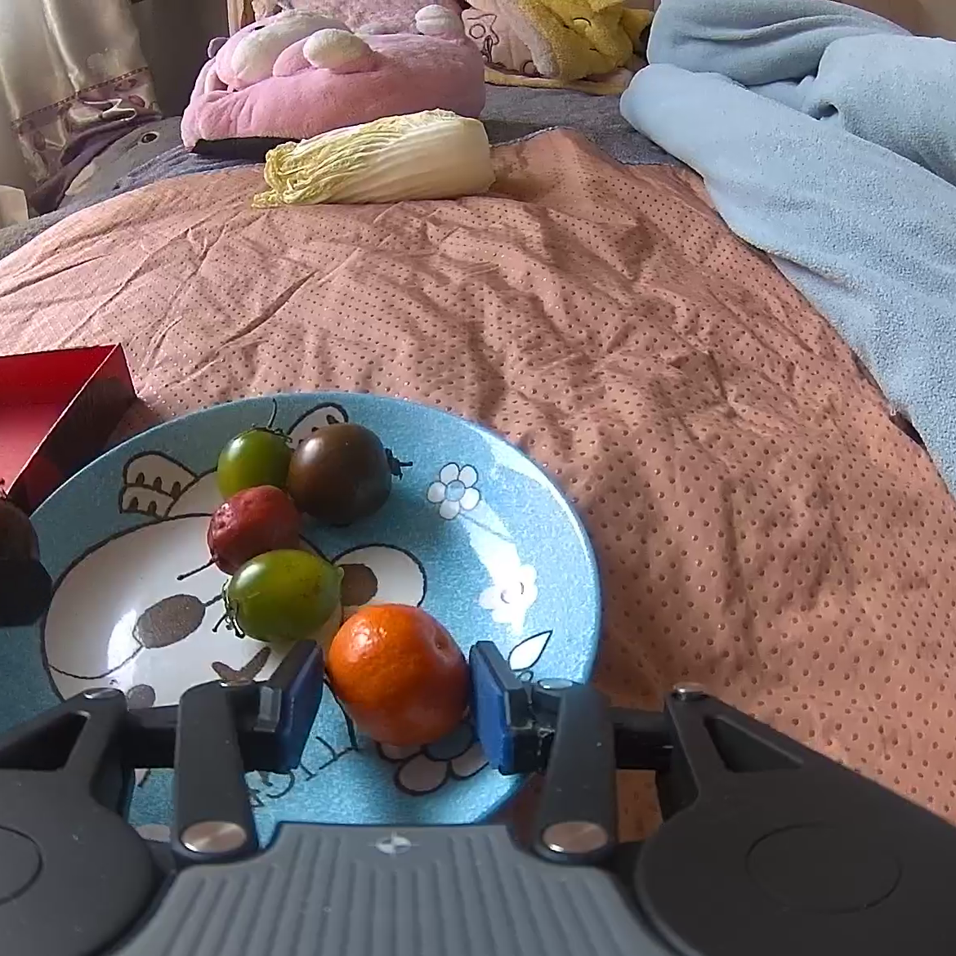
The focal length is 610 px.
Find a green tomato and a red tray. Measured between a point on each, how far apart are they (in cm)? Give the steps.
Green tomato: at (281, 595), depth ~ 18.1 cm
Red tray: at (9, 436), depth ~ 28.1 cm
Difference across the image ~ 18.6 cm
Depth difference = 28.1 - 18.1 = 10.0 cm
Total distance = sqrt(difference across the image**2 + depth difference**2) = sqrt(18.6**2 + 10.0**2) = 21.1 cm
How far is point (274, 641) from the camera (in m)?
0.19
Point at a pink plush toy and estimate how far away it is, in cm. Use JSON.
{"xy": [295, 75], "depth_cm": 52.3}
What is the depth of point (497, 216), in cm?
39.7
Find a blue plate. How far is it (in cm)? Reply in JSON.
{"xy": [476, 540], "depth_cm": 21.5}
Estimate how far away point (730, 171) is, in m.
0.34
